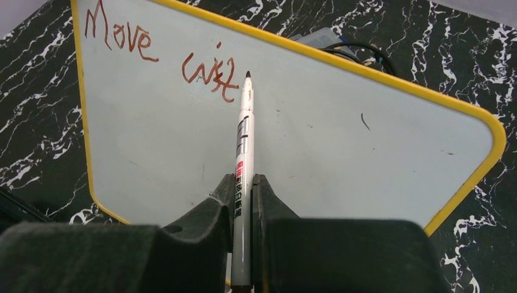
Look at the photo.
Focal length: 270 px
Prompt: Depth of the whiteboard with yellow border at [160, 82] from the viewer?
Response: Roughly 23.1 cm.

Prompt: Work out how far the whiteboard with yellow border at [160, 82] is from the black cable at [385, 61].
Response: Roughly 35.7 cm.

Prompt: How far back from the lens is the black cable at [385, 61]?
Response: Roughly 42.3 cm.

